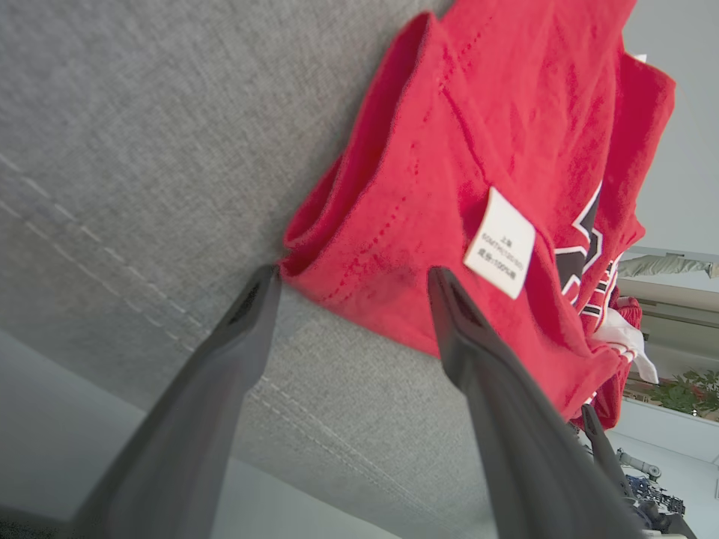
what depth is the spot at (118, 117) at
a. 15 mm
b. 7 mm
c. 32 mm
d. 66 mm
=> d
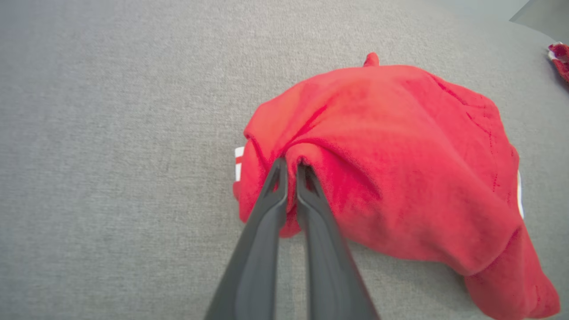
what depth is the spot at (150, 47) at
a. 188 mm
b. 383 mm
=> a
